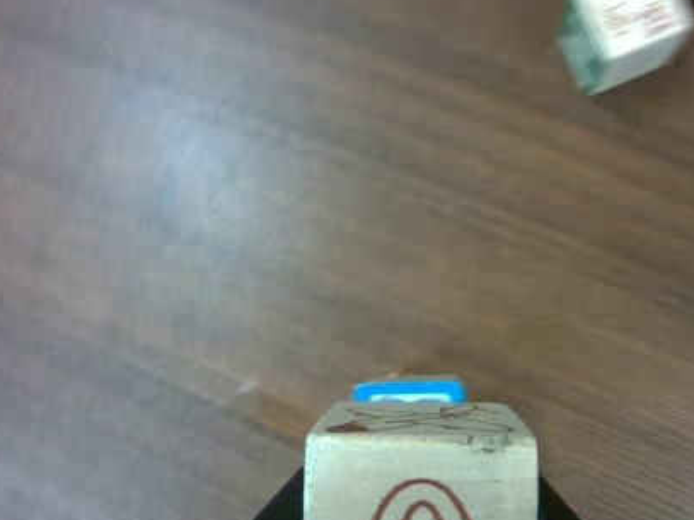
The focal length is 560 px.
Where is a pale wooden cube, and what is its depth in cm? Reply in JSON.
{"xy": [420, 469], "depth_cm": 7.4}
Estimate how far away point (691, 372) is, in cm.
20.7
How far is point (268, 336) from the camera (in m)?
0.219
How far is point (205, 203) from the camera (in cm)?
22.5
